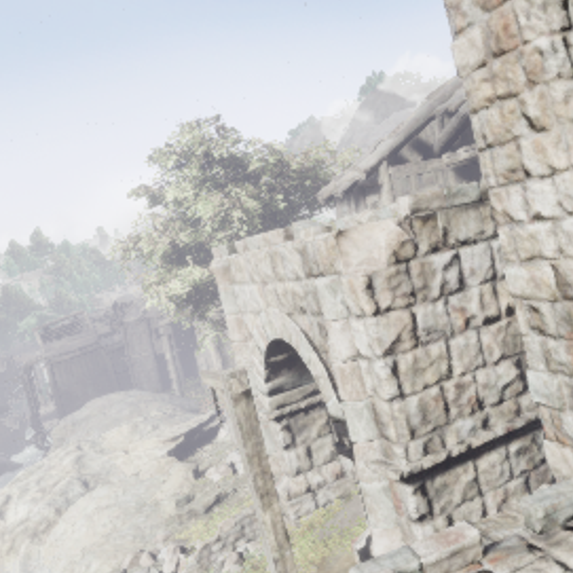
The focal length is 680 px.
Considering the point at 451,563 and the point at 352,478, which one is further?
the point at 352,478

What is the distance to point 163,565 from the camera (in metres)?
16.5

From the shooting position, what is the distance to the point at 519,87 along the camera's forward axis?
5.42 metres

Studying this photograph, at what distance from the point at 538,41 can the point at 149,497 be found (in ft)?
67.5

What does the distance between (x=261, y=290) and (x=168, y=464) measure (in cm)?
1313

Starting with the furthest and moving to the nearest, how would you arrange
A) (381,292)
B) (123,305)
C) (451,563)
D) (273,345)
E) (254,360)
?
(123,305)
(254,360)
(273,345)
(381,292)
(451,563)

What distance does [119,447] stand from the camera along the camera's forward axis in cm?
2951

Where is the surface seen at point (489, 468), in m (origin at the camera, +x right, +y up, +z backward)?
(3.14, -2.80, -9.98)

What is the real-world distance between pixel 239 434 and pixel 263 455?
435mm

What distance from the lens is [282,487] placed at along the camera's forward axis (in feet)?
49.1

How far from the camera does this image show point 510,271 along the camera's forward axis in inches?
243

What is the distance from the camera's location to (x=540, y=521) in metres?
5.71

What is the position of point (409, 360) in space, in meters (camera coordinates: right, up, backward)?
(1.80, -1.07, -9.55)

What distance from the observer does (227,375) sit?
29.4ft

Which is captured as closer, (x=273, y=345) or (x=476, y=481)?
(x=476, y=481)

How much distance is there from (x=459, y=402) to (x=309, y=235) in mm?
3477

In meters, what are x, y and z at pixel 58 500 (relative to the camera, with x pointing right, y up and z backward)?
(-7.80, -7.56, -25.36)

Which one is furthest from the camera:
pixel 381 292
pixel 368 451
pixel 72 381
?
pixel 72 381

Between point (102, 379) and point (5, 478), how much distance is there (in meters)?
20.2

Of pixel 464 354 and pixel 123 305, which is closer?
pixel 464 354

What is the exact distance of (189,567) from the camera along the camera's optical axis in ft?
48.9

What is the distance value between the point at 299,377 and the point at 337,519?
308cm

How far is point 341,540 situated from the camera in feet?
43.3
